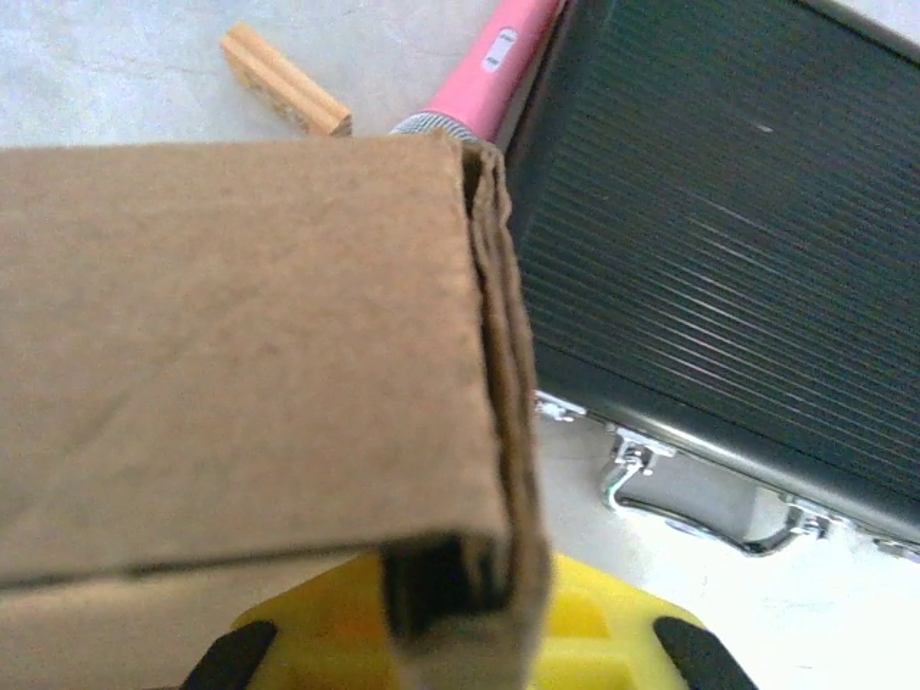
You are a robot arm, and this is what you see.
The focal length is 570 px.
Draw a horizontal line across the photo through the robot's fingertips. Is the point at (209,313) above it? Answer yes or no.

Yes.

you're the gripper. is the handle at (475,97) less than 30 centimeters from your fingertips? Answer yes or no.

yes

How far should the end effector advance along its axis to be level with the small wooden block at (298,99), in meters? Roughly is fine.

0.19 meters ahead.

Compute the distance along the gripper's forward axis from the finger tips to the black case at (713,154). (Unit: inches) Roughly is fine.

7 inches more.

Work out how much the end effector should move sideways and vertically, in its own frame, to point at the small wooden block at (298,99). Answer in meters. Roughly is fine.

The in-plane displacement from the gripper axis to the small wooden block at (298,99) amounts to 0.07 meters left and 0.06 meters up.

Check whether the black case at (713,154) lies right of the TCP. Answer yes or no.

yes

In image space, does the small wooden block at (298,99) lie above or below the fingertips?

The small wooden block at (298,99) appears above the fingertips in the camera image.

